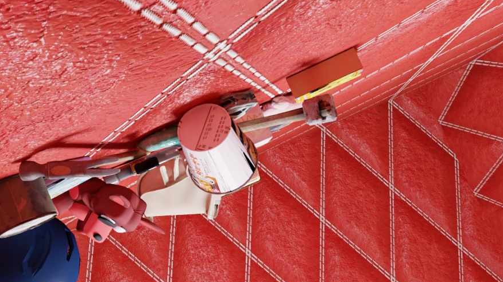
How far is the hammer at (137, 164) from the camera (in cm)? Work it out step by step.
Edges: (104, 180), (181, 149)
Physical size across the view ≈ 15.6 cm
Size in pixels = √((181 - 104)² + (180 - 149)²) = 83 px
Focal length ≈ 530 px
Depth = focal length × physical size / size in pixels = 530 × 15.6 / 83 = 99.6 cm
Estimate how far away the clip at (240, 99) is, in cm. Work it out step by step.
Edges: (218, 104), (255, 97)
Physical size across the view ≈ 6.2 cm
Size in pixels = √((255 - 218)² + (104 - 97)²) = 38 px
Depth = focal length × physical size / size in pixels = 530 × 6.2 / 38 = 86.5 cm
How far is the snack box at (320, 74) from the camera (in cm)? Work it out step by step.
Edges: (291, 91), (359, 60)
Physical size across the view ≈ 13.5 cm
Size in pixels = √((359 - 291)² + (91 - 60)²) = 75 px
Depth = focal length × physical size / size in pixels = 530 × 13.5 / 75 = 95.4 cm
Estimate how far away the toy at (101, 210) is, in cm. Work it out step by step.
Edges: (53, 199), (163, 232)
Physical size across the view ≈ 21.9 cm
Size in pixels = √((163 - 53)² + (232 - 199)²) = 115 px
Depth = focal length × physical size / size in pixels = 530 × 21.9 / 115 = 100.9 cm
